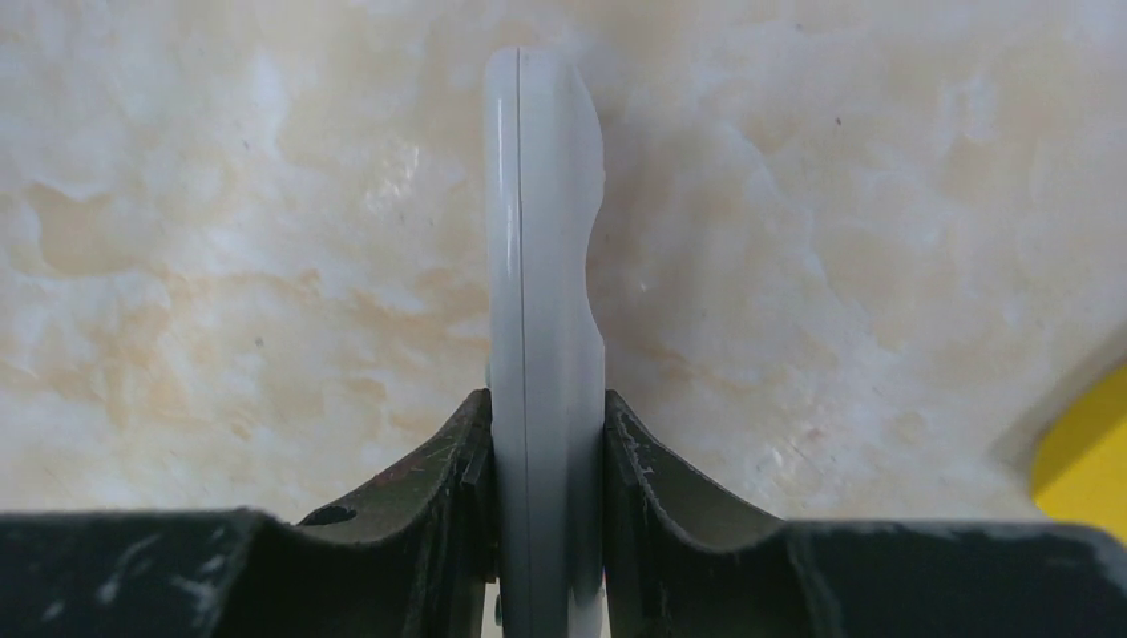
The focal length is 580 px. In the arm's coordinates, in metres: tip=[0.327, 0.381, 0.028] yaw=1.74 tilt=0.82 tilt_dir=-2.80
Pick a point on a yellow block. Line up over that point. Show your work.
Yellow block: at (1082, 455)
Spot straight below the gripper: (554, 395)
Gap right in the image ≈ 0.122 m
Gap up in the image ≈ -0.007 m
Image right, in the arm's axes = (cos(yaw), sin(yaw)) = (cos(1.74), sin(1.74)) = (-0.168, 0.986)
Image up, in the arm's axes = (-sin(yaw), cos(yaw)) = (-0.986, -0.168)
Move = gap right · image right + gap up · image up = 0.122 · (-0.168, 0.986) + (-0.007) · (-0.986, -0.168) = (-0.014, 0.121) m
Goal = tip + move = (0.327, 0.381) + (-0.014, 0.121) = (0.313, 0.502) m
Length of the move = √((-0.014)² + 0.121²) = 0.122 m
Already lined up (within 0.02 m)? 0.122 ≥ 0.02, so no
